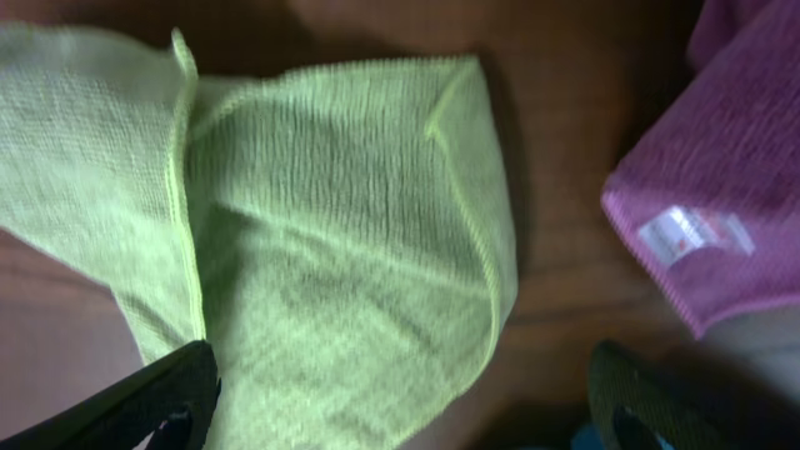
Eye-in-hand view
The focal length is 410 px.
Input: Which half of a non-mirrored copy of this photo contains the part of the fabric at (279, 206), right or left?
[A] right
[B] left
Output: [B]
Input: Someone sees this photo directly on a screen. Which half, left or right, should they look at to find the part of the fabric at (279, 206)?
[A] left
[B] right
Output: [A]
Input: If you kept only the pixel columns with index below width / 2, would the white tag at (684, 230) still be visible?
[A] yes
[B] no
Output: [B]
